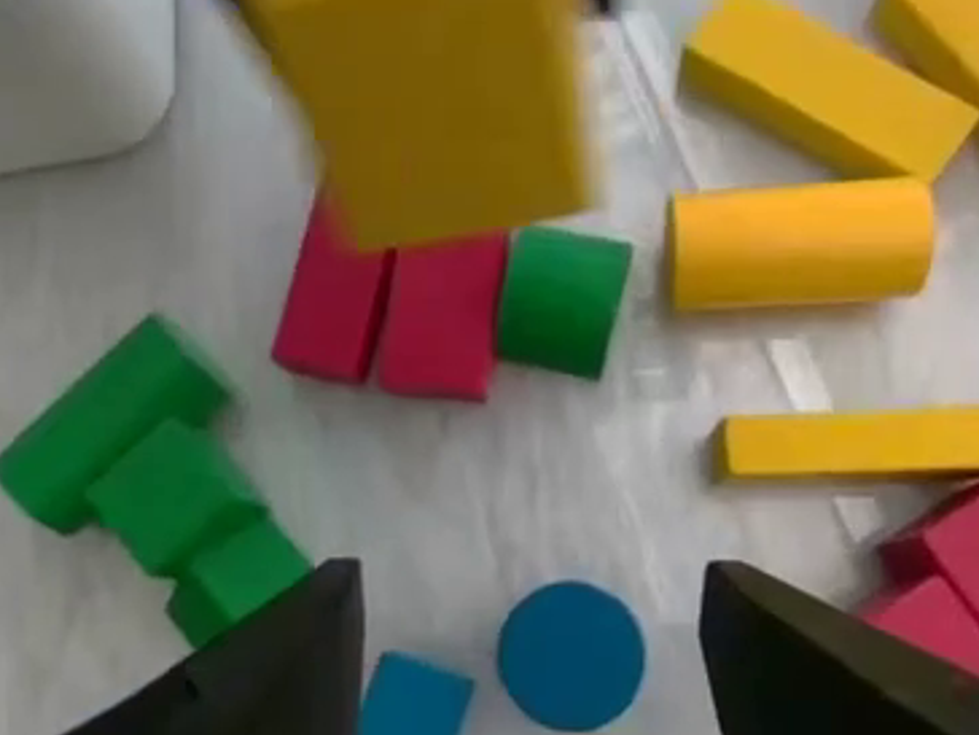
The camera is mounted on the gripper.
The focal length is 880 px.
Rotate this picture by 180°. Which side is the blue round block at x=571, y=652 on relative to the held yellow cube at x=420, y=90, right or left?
left

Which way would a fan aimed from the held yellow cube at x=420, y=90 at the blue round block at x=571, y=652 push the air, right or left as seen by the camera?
right

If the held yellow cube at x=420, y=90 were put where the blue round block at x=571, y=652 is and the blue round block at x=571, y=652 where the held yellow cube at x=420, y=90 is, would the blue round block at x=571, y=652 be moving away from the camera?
no

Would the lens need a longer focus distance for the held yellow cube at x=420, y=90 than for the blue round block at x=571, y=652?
no

